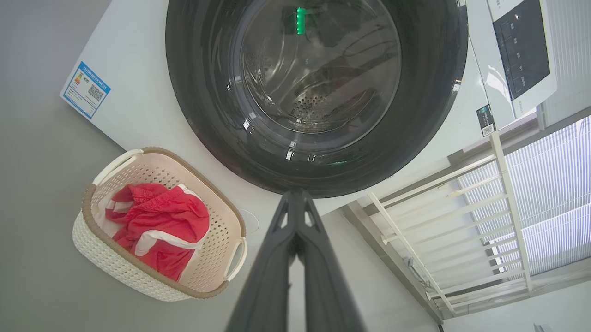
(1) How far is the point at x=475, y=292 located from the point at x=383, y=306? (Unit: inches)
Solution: Best guess: 56.4 inches.
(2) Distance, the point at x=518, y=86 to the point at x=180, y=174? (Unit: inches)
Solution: ~28.2 inches
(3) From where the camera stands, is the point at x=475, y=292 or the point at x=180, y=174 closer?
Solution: The point at x=180, y=174.
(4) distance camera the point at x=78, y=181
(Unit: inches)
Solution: Roughly 17.3 inches from the viewpoint.
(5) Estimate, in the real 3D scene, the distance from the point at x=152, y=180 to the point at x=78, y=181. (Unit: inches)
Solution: Just about 5.3 inches.
